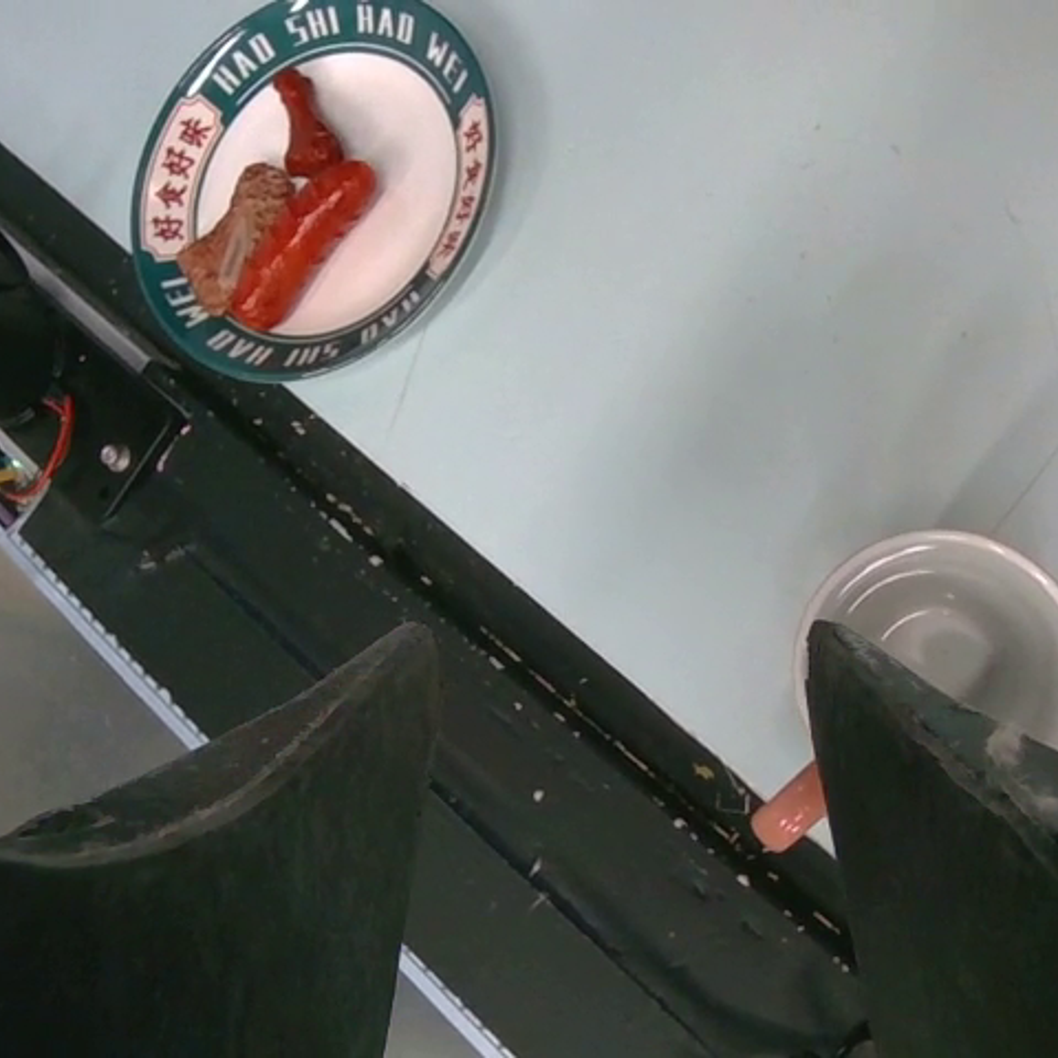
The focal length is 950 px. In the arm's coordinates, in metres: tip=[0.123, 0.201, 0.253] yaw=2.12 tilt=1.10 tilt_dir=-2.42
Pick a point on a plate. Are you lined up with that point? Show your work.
Plate: at (386, 60)
Where the gripper would land, going straight down: (810, 683)
Gap right in the picture: about -0.192 m
Gap up in the picture: about 0.300 m
Picture right, in the arm's axes = (cos(yaw), sin(yaw)) = (cos(2.12), sin(2.12)) = (-0.522, 0.853)
Picture up, in the arm's axes = (-sin(yaw), cos(yaw)) = (-0.853, -0.522)
Move = gap right * picture right + gap up * picture up = -0.192 * (-0.522, 0.853) + 0.300 * (-0.853, -0.522) = (-0.156, -0.320) m
Target = tip + move = (0.123, 0.201) + (-0.156, -0.320) = (-0.033, -0.119) m
Distance to move = sqrt((-0.156)^2 + (-0.320)^2) = 0.356 m
Lined up (within 0.02 m)? 0.356 >= 0.02, so no
